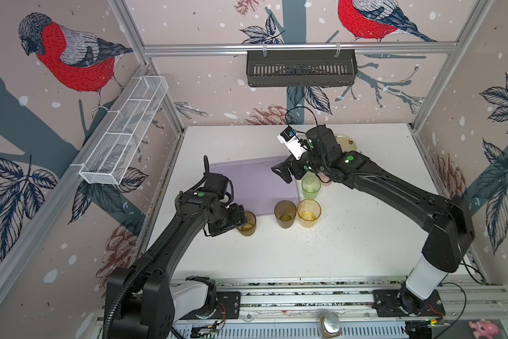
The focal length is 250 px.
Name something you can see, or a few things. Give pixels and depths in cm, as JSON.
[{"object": "amber yellow glass", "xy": [309, 210], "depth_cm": 93.0}, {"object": "silver round object", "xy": [329, 327], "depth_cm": 62.1}, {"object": "black hanging wire basket", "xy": [300, 69], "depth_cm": 105.9}, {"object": "white wire mesh shelf", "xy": [123, 129], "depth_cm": 79.7}, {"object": "horizontal aluminium bar", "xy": [244, 49], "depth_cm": 93.2}, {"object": "bright green glass", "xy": [310, 186], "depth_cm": 98.9}]
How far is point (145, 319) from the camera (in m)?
0.395
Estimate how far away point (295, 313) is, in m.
0.733
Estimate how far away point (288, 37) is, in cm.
94.4
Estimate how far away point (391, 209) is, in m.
0.534
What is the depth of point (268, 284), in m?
0.808
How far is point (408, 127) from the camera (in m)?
1.240
